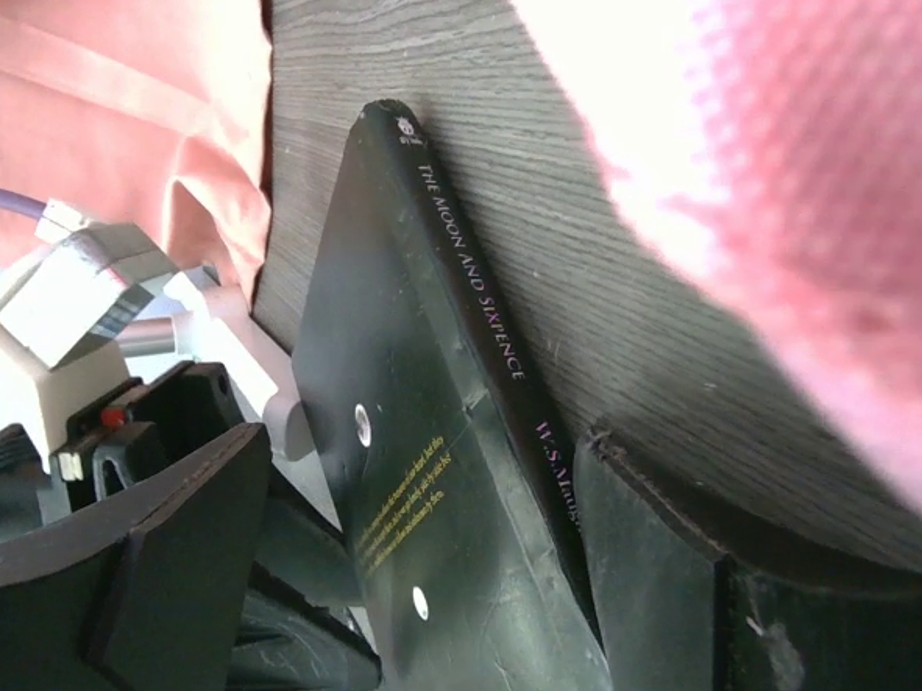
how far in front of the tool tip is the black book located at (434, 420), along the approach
About 0.9 inches.
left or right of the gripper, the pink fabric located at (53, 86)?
Left.
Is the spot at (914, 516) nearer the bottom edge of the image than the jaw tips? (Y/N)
Y.
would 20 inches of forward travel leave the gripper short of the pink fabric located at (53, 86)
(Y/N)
N.
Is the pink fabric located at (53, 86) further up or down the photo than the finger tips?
Up.
